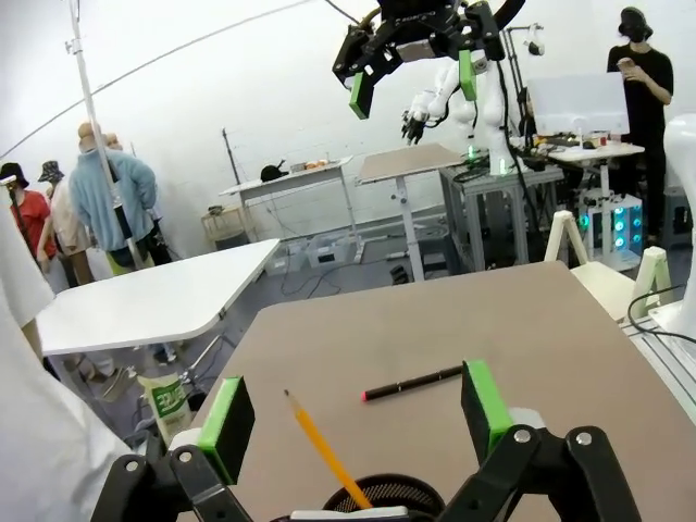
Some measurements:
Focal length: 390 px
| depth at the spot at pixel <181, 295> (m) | 0.99 |
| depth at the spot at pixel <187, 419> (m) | 1.57 |
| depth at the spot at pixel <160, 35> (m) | 3.52 |
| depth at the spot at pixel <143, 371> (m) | 2.46 |
